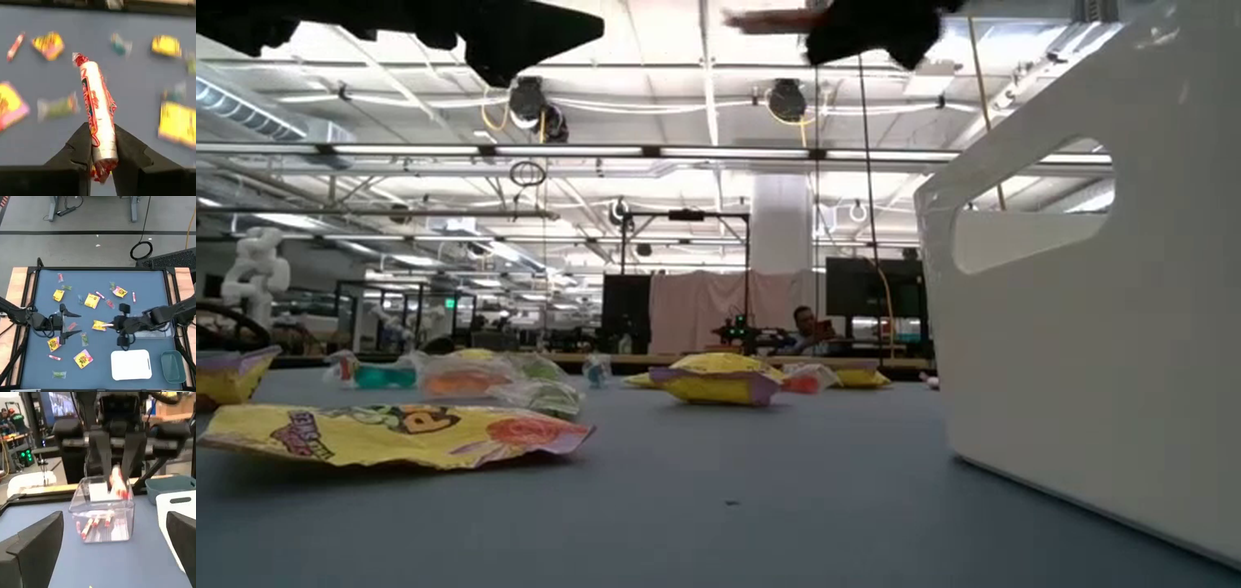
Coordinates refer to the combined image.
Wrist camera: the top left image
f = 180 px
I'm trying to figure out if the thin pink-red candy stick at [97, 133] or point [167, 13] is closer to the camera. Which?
The thin pink-red candy stick at [97, 133] sits closer.
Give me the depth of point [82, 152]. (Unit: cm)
Approximately 6.8 centimeters.
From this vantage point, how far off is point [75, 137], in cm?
8.2 centimeters.
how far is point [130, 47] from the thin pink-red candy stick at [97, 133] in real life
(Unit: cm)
Roughly 39.2 centimeters in a straight line.
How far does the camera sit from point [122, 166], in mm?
77 millimeters from the camera.
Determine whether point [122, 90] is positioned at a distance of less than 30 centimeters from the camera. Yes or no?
No.
